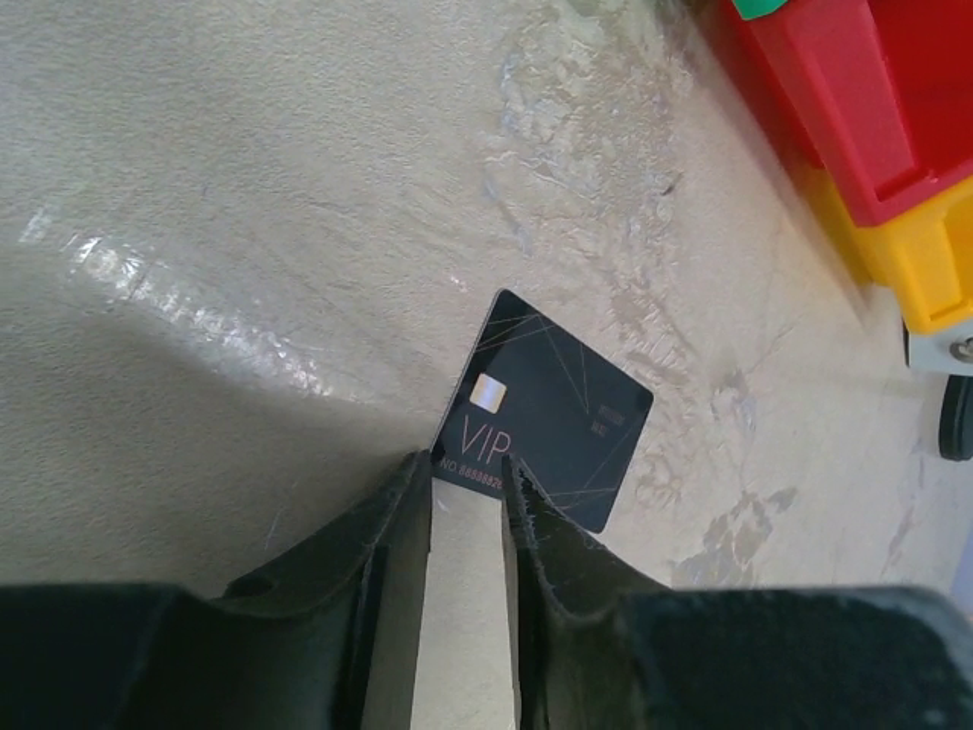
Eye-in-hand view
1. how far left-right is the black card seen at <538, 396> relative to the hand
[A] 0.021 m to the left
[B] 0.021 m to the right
[B] 0.021 m to the right
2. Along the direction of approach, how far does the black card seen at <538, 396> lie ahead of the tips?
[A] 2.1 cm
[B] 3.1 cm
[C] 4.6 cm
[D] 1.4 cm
[B] 3.1 cm
